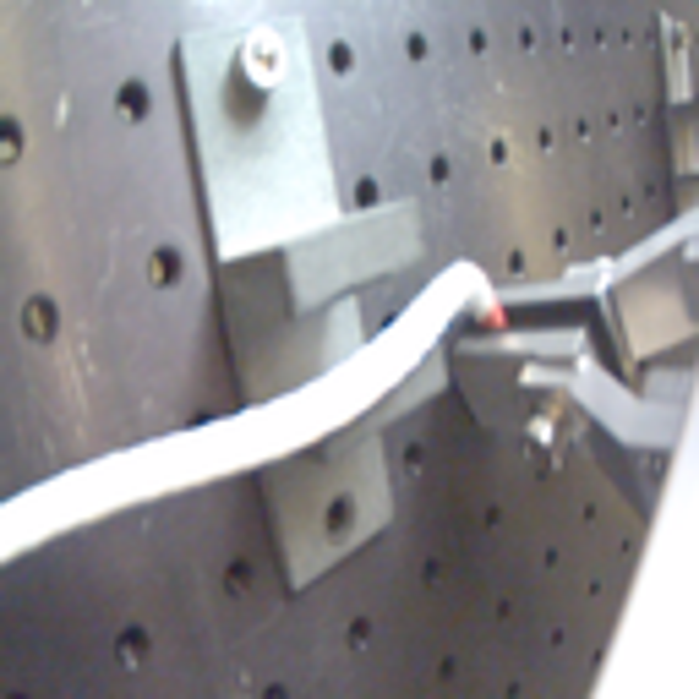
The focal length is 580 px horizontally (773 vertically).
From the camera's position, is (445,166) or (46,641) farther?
(445,166)

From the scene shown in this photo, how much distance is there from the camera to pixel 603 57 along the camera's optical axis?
195 millimetres

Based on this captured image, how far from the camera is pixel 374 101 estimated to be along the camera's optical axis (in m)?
0.130

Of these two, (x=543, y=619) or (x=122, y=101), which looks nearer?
(x=122, y=101)

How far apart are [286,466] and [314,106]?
0.056 metres

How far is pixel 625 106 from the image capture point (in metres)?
0.205

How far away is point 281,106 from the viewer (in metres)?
0.112

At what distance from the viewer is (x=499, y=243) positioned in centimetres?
15.7

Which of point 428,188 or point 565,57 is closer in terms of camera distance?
point 428,188

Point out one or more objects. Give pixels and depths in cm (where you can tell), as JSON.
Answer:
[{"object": "white cable", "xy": [248, 450]}, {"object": "grey clip bracket", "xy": [286, 275], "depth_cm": 8.7}]

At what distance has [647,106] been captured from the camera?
8.58 inches

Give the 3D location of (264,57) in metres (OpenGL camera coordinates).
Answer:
(-0.018, 0.044, -0.106)

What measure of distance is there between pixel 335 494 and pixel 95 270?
6.0 centimetres

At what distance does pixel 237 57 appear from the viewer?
103mm

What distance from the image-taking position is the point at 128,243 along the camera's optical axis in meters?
0.098

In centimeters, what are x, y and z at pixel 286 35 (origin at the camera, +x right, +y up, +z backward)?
(-1.4, 5.0, -11.3)

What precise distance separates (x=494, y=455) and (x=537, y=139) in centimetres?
7.9
